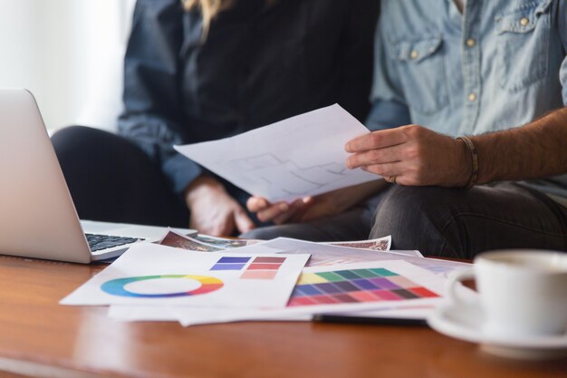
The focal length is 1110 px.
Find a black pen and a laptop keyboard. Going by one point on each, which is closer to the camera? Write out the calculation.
Black pen: pixel (369, 320), depth ≈ 113.9 cm
Laptop keyboard: pixel (107, 241), depth ≈ 154.7 cm
Compare the depths: 113.9 < 154.7
Closer: black pen
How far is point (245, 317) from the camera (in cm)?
115.7
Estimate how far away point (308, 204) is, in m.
2.073
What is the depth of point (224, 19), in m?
2.302
